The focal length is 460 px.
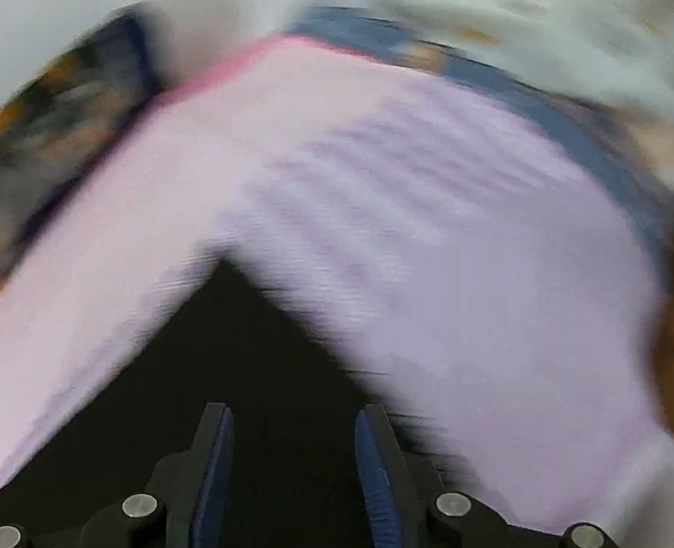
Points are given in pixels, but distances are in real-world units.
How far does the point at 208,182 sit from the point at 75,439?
21.9 centimetres

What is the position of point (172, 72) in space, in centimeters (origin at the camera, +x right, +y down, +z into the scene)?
(-22.0, -28.2, 56.0)

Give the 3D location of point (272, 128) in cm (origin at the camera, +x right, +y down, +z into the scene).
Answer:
(-5.2, -12.2, 36.9)

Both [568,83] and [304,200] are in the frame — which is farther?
[568,83]

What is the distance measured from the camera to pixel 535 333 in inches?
7.15

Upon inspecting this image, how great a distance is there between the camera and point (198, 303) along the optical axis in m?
0.274

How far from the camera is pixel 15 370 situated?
342mm

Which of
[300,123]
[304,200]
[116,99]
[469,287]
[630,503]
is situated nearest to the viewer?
[630,503]

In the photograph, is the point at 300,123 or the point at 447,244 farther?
the point at 300,123

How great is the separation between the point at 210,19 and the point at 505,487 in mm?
640

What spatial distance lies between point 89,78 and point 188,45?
0.199 metres

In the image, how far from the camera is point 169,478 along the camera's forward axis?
0.083 metres

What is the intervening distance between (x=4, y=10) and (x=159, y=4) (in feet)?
0.683

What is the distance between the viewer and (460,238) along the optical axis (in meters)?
0.223

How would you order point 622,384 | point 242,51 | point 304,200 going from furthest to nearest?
point 242,51, point 304,200, point 622,384

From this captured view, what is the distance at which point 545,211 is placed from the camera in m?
0.240

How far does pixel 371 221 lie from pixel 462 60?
0.241m

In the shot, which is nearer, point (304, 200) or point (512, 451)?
point (512, 451)

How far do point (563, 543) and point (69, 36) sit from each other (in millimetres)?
642

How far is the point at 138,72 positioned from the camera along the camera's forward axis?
0.425 m

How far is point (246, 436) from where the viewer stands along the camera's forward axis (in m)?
0.205

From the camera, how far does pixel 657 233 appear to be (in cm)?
26.1

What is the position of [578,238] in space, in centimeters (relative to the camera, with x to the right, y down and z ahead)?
(13.0, -2.0, 22.2)
